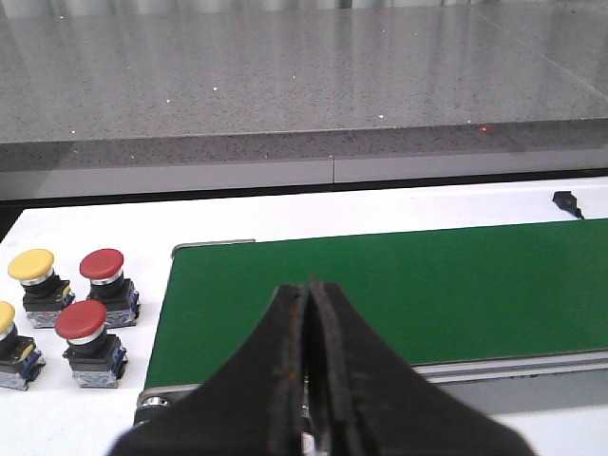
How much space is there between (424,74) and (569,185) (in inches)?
10.50

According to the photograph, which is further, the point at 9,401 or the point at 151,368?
the point at 9,401

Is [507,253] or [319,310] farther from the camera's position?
[507,253]

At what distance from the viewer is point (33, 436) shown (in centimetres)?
36.4

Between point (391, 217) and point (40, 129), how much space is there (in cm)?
46.1

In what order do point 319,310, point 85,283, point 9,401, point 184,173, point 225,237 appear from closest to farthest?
point 319,310 → point 9,401 → point 85,283 → point 225,237 → point 184,173

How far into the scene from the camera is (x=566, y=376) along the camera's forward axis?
0.37 metres

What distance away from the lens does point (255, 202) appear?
2.047 feet

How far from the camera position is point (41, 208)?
0.63 metres

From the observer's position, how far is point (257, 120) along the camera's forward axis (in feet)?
2.00

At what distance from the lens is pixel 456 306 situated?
0.38m

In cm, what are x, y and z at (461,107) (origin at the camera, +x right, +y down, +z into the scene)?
(20.9, -13.3, 62.7)

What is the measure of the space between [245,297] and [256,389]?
0.33m

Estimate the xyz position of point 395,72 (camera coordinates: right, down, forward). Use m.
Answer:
(0.145, -0.214, 0.746)

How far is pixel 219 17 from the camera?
1049mm

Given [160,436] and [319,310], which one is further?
[319,310]

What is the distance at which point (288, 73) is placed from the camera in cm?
75.1

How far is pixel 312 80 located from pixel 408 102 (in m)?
0.16

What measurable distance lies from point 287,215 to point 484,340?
12.20 inches

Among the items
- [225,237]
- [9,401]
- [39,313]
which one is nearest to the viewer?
[9,401]

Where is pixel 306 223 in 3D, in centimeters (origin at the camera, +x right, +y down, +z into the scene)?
(0.2, 2.1, 58.5)

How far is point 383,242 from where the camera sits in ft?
1.46

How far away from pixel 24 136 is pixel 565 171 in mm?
715
